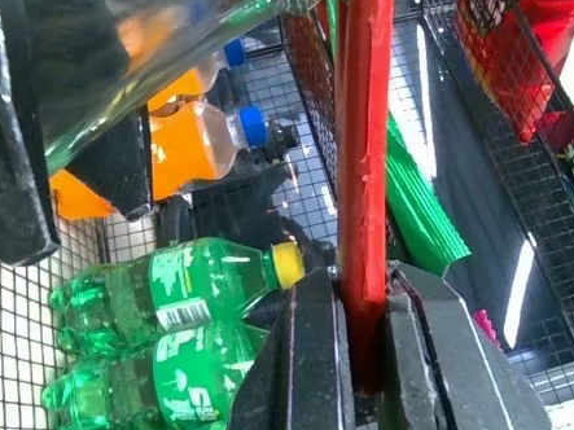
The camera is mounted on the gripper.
| camera range to the surface at (393, 364) (millimetres) | 70 |
| the surface at (369, 290) to the surface at (268, 267) straight line (millimetres) | 255 |
| the surface at (207, 134) z-depth (millimetres) | 358 |
| the surface at (268, 267)-the surface at (65, 100) closer to camera | surface at (65, 100) |
